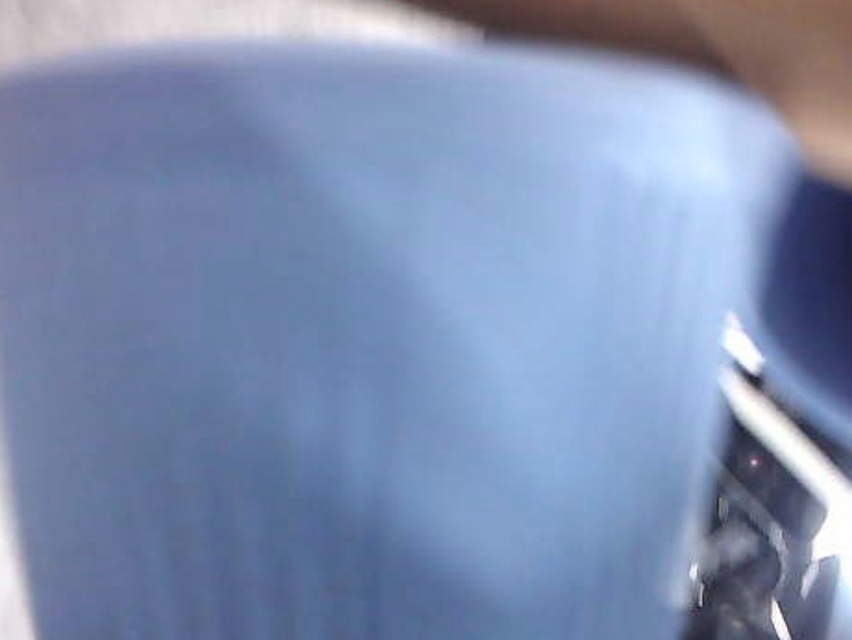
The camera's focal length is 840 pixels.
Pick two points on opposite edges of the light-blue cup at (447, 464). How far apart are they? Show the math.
Actual span ≈ 6.5 cm
Endpoints: (12, 464), (705, 464)
Span in the image = 705 - 12 = 693 px
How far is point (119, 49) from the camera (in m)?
0.245
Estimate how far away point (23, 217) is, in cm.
6.8
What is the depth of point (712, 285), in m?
0.078
